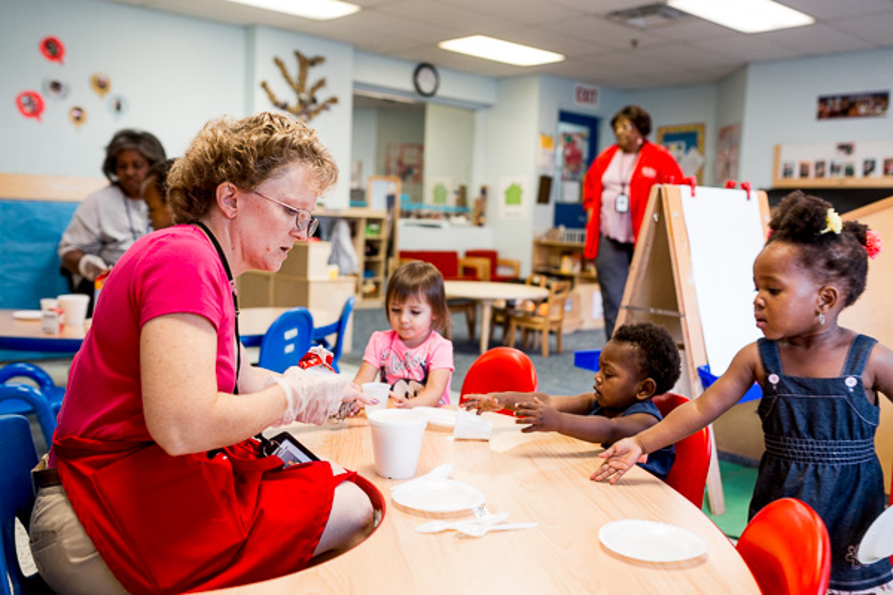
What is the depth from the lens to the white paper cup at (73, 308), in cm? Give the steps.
Edge pixels: (73, 294), (74, 327)
Physical span across the line of sight ~ 13.7 cm
Apparent span = sqrt((74 - 73)**2 + (327 - 294)**2) = 33 px
Focal length ~ 740 px
Depth = focal length * physical span / apparent span = 740 * 13.7 / 33 = 307.2 cm
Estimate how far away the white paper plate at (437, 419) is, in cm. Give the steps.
Edge pixels: (412, 410), (456, 416)
Physical span across the line of sight ~ 10.5 cm
Apparent span = sqrt((456 - 412)**2 + (416 - 410)**2) = 44 px
Depth = focal length * physical span / apparent span = 740 * 10.5 / 44 = 176.6 cm
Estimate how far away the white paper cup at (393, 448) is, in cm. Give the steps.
Edge pixels: (397, 408), (397, 480)
Physical span across the line of sight ~ 12.7 cm
Apparent span = 480 - 408 = 72 px
Depth = focal length * physical span / apparent span = 740 * 12.7 / 72 = 130.5 cm
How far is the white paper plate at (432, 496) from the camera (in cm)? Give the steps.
Edge pixels: (391, 496), (484, 496)
Physical span across the line of sight ~ 15.4 cm
Apparent span = 484 - 391 = 93 px
Depth = focal length * physical span / apparent span = 740 * 15.4 / 93 = 122.5 cm
